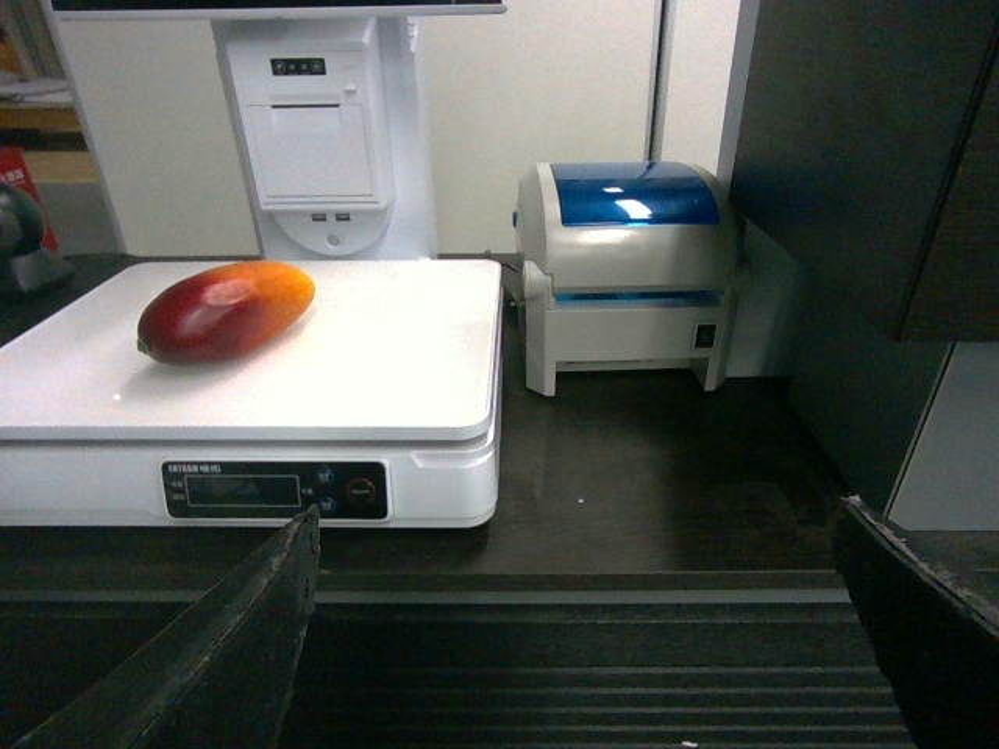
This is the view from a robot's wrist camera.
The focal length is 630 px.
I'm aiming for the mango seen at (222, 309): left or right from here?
It's left for the mango seen at (222, 309).

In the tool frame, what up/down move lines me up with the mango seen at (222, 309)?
You'd move 8.4 centimeters down.

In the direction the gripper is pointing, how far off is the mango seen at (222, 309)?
It's 28.2 centimeters.

